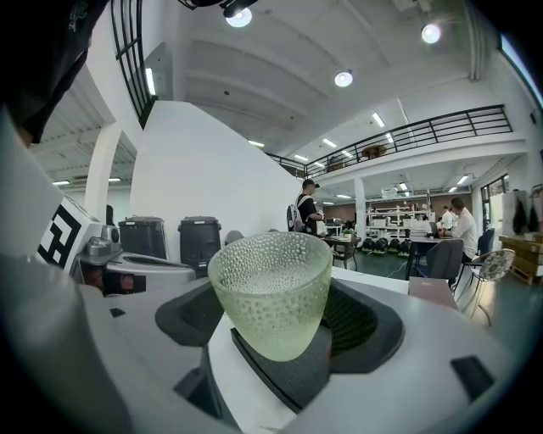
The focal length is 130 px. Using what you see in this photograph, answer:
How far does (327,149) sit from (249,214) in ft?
22.867

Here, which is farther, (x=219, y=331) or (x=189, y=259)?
(x=189, y=259)

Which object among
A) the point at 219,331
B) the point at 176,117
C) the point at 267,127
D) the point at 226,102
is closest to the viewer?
the point at 219,331

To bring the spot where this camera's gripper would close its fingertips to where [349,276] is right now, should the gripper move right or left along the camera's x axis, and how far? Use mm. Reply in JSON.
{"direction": "right", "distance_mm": 372}

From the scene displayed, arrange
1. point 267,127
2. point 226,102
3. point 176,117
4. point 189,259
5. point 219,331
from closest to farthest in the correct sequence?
point 219,331, point 189,259, point 176,117, point 226,102, point 267,127

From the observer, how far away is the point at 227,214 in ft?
7.935

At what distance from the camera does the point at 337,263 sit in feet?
8.658

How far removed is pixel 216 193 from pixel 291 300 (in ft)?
8.345

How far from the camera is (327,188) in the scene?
17.309 feet

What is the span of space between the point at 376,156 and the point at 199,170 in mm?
5372

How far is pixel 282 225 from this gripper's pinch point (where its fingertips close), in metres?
3.037

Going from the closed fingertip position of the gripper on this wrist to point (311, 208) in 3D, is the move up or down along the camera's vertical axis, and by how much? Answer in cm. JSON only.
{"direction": "up", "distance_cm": 17.7}

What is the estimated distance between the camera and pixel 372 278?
0.465 m

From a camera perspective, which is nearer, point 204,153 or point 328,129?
point 204,153

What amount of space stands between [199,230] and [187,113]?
254.3 cm

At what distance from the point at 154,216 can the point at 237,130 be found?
6189 mm

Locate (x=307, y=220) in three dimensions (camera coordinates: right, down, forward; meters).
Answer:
(0.521, 0.067, 1.863)

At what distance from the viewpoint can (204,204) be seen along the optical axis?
217.6 centimetres

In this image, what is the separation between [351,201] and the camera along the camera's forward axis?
702.7 cm

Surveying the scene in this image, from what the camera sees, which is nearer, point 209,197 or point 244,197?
point 209,197

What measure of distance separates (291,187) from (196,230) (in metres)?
2.586

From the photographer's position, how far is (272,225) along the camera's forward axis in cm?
298.0

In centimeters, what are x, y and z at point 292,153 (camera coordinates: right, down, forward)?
(114.6, -366.7, 691.8)

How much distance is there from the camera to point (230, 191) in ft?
8.063

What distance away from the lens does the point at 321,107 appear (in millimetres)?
4235

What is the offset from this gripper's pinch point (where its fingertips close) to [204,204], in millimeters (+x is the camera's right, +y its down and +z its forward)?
(-1230, -267, 2079)

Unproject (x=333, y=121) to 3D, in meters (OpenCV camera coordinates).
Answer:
(2.560, -3.958, 4.330)
